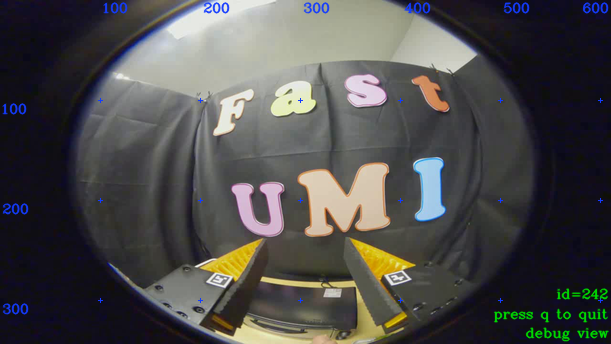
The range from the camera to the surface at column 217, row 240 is 777 millimeters.
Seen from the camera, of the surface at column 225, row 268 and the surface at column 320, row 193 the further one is the surface at column 320, row 193.
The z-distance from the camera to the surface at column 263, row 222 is 723 millimeters.
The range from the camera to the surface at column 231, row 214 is 769 millimeters.
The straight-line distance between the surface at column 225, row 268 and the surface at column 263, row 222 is 690 millimeters.
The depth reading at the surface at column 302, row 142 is 677 millimeters.
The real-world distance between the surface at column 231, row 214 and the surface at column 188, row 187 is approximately 359 millimeters.
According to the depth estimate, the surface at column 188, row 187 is 757 millimeters from the camera.
